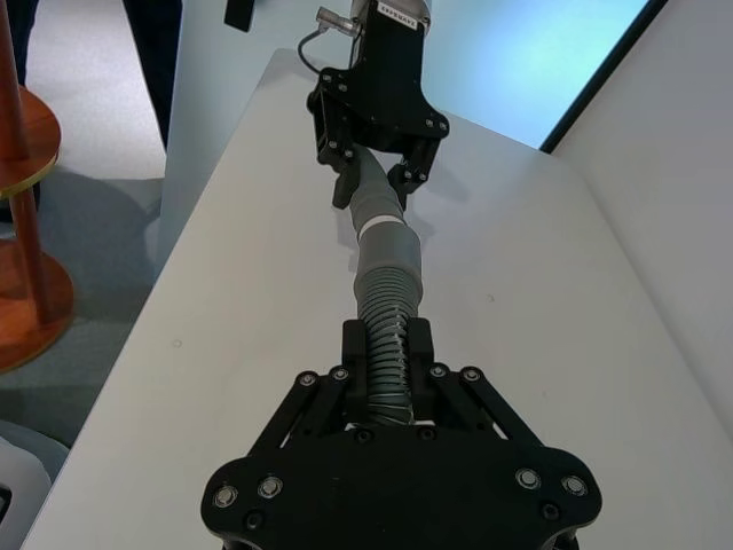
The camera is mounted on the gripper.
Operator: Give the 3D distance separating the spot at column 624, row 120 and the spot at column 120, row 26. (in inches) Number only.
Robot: 95.0
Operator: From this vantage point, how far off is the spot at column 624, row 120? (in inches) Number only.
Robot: 26.6
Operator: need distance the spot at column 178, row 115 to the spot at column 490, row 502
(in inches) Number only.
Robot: 36.8
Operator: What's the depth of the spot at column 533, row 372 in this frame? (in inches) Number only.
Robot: 14.3
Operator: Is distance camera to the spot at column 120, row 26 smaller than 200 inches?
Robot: yes
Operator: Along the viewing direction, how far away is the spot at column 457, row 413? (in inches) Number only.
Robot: 5.4
